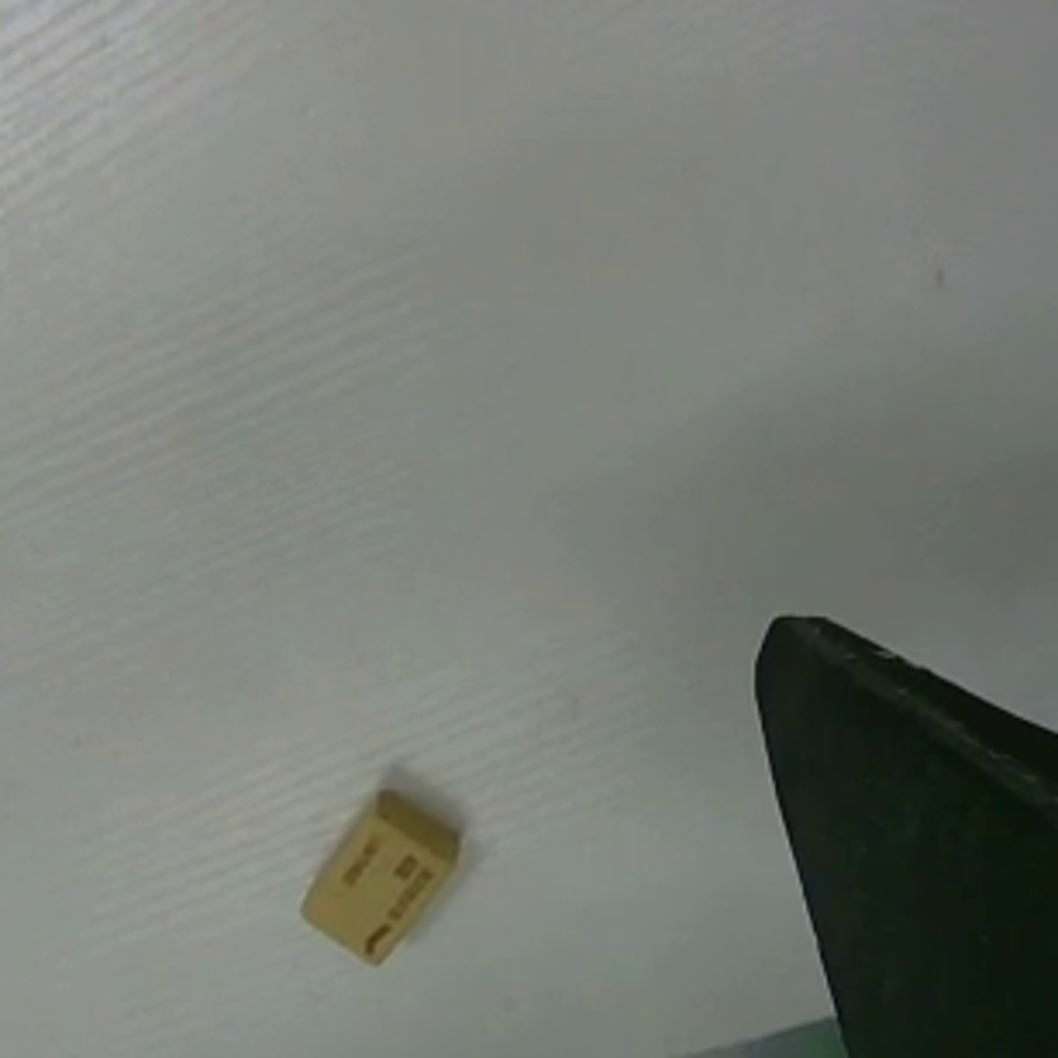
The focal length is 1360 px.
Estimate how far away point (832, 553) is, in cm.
26.8
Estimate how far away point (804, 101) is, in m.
0.250
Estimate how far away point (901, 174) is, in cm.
24.9
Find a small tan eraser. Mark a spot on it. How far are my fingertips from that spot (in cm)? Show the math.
Where the fingertips would meet: pixel (349, 643), depth ≈ 14.9 cm
Small tan eraser: pixel (387, 870), depth ≈ 29.3 cm
Forward = object depth - fingertip depth = 29.3 - 14.9 = 14.4 cm
Right of the fingertips ≈ 0.8 cm
Down from the fingertips ≈ 6.9 cm
Total distance = √(forward² + right² + down²) = √(14.4² + 0.8² + 6.9²) = 16.0 cm
